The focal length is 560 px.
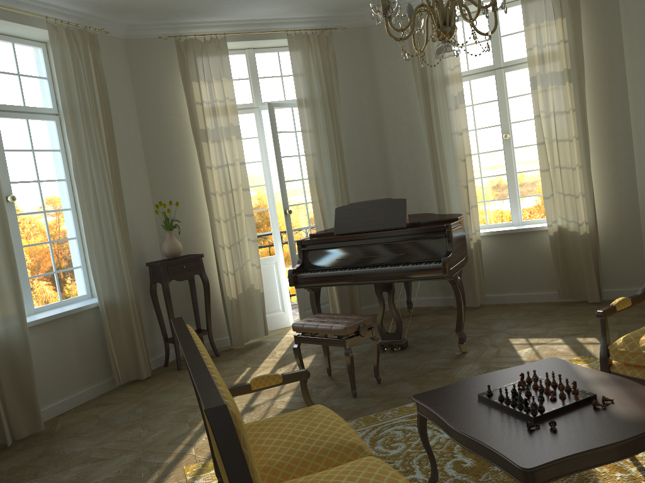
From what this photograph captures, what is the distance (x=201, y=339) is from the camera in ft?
20.1

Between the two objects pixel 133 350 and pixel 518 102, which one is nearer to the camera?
pixel 133 350

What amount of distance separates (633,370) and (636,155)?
3.54 m

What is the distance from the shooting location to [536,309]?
6.03 m

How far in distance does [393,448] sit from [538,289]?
368 cm

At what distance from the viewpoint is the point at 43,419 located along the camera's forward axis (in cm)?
470

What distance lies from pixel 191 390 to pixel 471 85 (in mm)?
4638

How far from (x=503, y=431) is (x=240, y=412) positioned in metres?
2.47

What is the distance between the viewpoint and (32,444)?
13.9 feet

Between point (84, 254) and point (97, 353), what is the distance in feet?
3.34

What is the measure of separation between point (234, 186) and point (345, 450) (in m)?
4.38

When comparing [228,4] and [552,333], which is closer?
[552,333]

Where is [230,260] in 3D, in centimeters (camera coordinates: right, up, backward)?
(-101, -20, -614)

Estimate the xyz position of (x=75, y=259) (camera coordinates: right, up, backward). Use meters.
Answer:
(-2.44, -0.18, -5.52)

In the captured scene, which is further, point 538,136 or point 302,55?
point 302,55

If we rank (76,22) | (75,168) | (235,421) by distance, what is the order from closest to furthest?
(235,421), (75,168), (76,22)

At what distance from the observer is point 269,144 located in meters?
13.9

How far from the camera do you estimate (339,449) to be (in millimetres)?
2194

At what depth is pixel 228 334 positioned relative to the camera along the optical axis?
6261 mm

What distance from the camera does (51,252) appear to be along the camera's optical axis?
528 cm

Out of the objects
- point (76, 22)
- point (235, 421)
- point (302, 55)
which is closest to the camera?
point (235, 421)

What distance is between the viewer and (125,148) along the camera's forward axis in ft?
19.1

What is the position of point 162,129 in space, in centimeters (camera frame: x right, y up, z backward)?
(-175, 122, -609)
